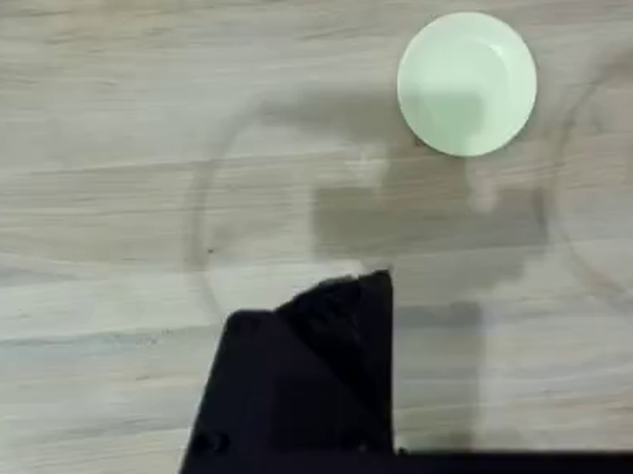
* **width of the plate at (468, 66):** 113 mm
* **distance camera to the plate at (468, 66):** 488 mm
